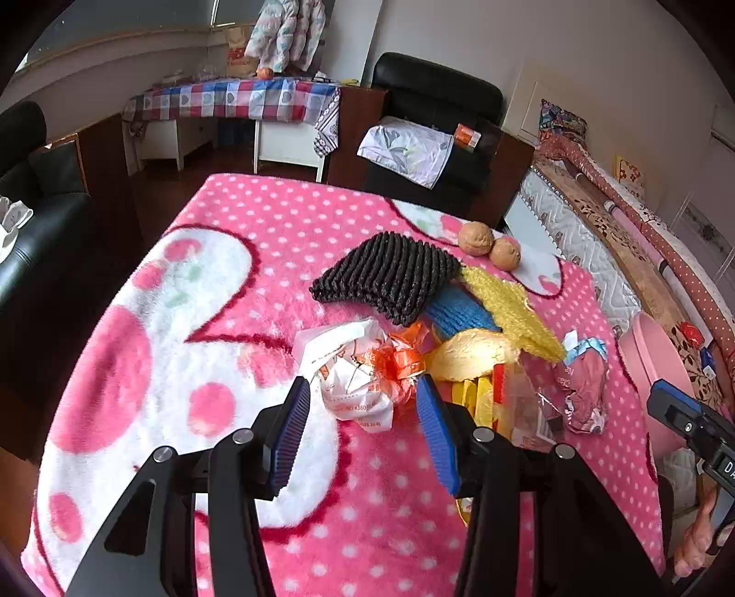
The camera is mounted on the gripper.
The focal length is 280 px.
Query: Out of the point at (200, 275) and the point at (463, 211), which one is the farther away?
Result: The point at (463, 211)
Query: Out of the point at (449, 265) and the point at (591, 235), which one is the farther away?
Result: The point at (591, 235)
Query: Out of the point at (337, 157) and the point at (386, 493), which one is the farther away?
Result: The point at (337, 157)
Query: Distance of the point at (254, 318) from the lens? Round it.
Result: 17 cm
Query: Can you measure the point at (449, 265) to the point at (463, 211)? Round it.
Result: 126 cm
